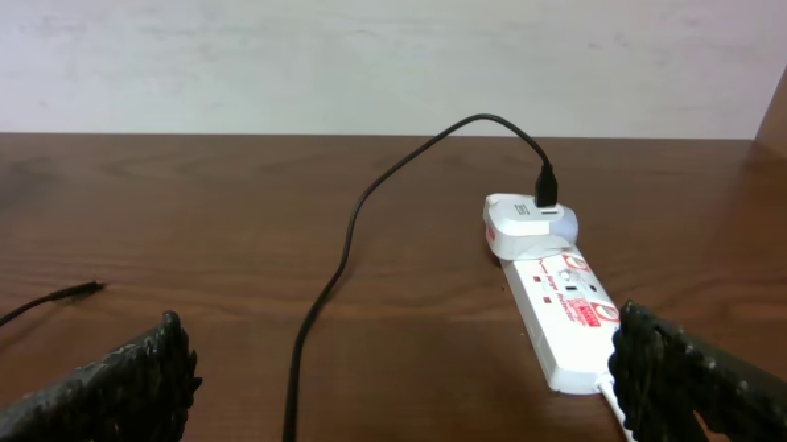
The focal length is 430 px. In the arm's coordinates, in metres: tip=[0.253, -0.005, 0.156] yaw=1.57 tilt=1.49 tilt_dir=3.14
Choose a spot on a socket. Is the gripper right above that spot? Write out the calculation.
Socket: pixel (571, 313)
Going straight down, the gripper lands: below the image
Gap right in the image ≈ 0.123 m
Gap up in the image ≈ 0.156 m
Image right, in the arm's axes = (cos(yaw), sin(yaw)) = (cos(1.57), sin(1.57)) = (0.001, 1.000)
Image up, in the arm's axes = (-sin(yaw), cos(yaw)) = (-1.000, 0.001)
Move = gap right × image right + gap up × image up = 0.123 × (0.001, 1.000) + 0.156 × (-1.000, 0.001) = (-0.156, 0.123) m
New position = tip + move = (0.253, -0.005) + (-0.156, 0.123) = (0.097, 0.118) m
Length of the move = √((-0.156)² + 0.123²) = 0.199 m
Lined up (within 0.02 m)? 0.199 ≥ 0.02, so no
